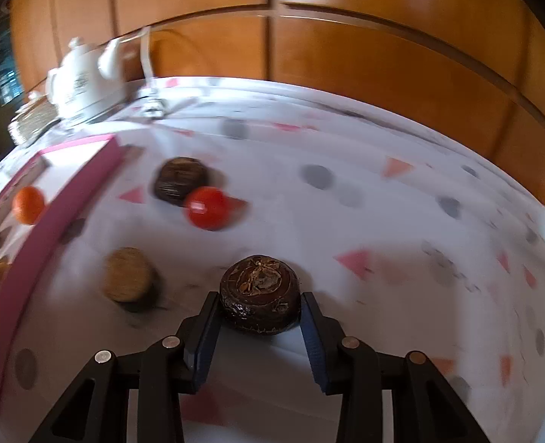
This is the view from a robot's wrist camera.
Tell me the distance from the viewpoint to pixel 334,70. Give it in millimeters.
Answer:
278 millimeters
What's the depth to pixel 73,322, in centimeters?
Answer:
9.3 centimeters
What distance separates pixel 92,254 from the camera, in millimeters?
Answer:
127 millimeters
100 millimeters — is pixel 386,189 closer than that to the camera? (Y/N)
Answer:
N
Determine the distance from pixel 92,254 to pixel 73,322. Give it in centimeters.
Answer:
5.2 centimeters
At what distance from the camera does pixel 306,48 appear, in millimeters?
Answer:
268 millimeters
